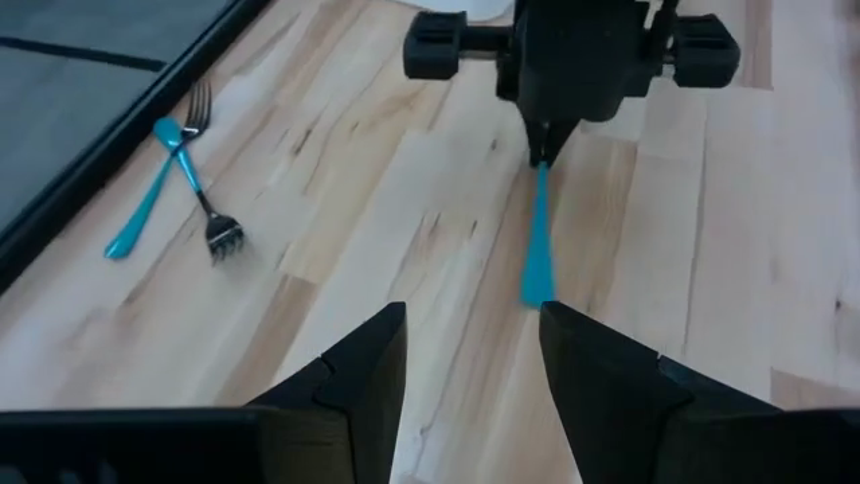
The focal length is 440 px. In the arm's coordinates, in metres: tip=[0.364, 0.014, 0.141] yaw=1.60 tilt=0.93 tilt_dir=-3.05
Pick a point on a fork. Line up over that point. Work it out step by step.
Fork: pixel (124, 242)
Where the gripper would land: (478, 433)
Gap right in the image ≈ -0.259 m
Gap up in the image ≈ 0.138 m
Image right, in the arm's axes = (cos(yaw), sin(yaw)) = (cos(1.60), sin(1.60)) = (-0.029, 1.000)
Image up, in the arm's axes = (-sin(yaw), cos(yaw)) = (-1.000, -0.029)
Move = gap right × image right + gap up × image up = -0.259 × (-0.029, 1.000) + 0.138 × (-1.000, -0.029) = (-0.130, -0.263) m
New position = tip + move = (0.364, 0.014) + (-0.130, -0.263) = (0.234, -0.249) m
Length of the move = √((-0.130)² + (-0.263)²) = 0.293 m
Lined up before the move (within 0.02 m)? 0.293 ≥ 0.02, so no
